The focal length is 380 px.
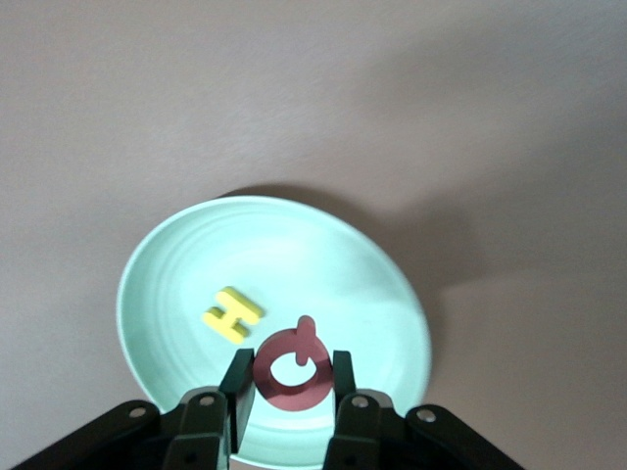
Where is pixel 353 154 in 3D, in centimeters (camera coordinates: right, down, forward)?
(2.1, -4.8, 21.6)

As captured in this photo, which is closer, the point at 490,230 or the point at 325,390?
the point at 325,390

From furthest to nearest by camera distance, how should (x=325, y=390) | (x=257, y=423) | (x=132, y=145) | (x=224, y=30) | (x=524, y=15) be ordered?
(x=257, y=423), (x=132, y=145), (x=224, y=30), (x=524, y=15), (x=325, y=390)

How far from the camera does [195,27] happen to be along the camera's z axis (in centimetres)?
20.9

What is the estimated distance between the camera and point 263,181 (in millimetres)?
231

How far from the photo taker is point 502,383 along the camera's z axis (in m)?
0.247

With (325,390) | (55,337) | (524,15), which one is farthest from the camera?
(55,337)

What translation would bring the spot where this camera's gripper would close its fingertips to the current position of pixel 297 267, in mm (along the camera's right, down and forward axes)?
(-2, -44, 73)

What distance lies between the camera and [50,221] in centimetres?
26.8

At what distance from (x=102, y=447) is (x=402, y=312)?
16.7 centimetres

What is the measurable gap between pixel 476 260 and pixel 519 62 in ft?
0.353

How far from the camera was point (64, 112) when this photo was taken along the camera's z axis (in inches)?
9.42

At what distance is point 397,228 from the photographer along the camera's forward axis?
0.740 feet

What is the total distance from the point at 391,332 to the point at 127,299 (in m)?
0.172

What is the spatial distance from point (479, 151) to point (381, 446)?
0.531ft

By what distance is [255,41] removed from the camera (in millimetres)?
206

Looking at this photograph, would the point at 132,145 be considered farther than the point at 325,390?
Yes

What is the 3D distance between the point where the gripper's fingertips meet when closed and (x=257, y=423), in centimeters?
14.2

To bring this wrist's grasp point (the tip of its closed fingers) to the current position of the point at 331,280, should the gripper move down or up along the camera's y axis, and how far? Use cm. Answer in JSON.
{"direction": "up", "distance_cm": 3.7}

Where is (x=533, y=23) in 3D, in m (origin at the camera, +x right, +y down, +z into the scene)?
(0.105, -0.104, 0.182)

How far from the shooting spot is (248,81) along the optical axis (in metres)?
0.214

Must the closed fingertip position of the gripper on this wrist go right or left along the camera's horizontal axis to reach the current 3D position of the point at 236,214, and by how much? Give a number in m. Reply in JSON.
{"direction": "left", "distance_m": 0.037}

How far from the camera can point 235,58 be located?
21.1cm

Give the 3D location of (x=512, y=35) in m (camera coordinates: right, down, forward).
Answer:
(0.096, -0.100, 0.185)

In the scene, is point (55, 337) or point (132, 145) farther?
point (55, 337)

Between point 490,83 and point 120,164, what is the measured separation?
22.4cm

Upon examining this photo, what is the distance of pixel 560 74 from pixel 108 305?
322 millimetres
